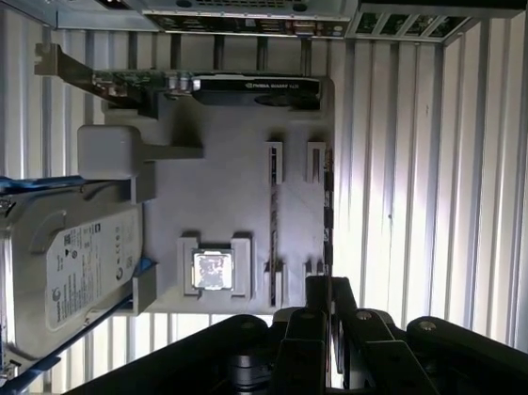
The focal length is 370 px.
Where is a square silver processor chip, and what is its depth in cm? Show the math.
Position in the image: (212, 265)
Edges: (213, 250), (213, 290)
Span in the image = 290 - 250 = 40 px
Real span ≈ 3.5 cm
Depth = focal length × real span / span in the image = 370 × 3.5 / 40 = 32.4 cm
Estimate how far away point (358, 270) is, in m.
0.343
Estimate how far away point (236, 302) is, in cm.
33.9
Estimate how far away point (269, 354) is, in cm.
10.4
